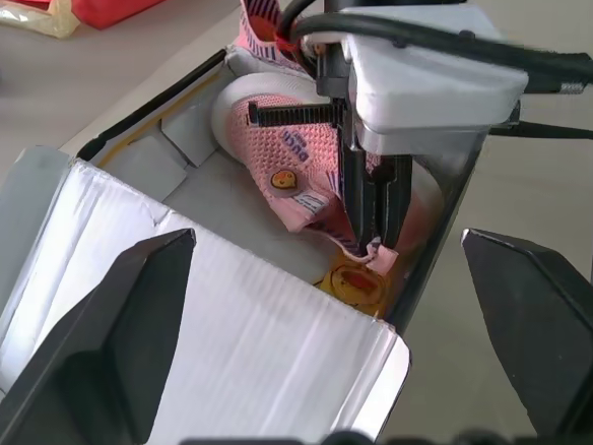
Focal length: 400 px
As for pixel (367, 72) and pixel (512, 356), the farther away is pixel (367, 72).
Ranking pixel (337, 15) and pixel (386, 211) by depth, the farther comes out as pixel (386, 211).
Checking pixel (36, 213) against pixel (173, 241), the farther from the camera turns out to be pixel (36, 213).
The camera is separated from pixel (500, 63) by 10 centimeters.
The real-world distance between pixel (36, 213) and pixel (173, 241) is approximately 14 centimeters.
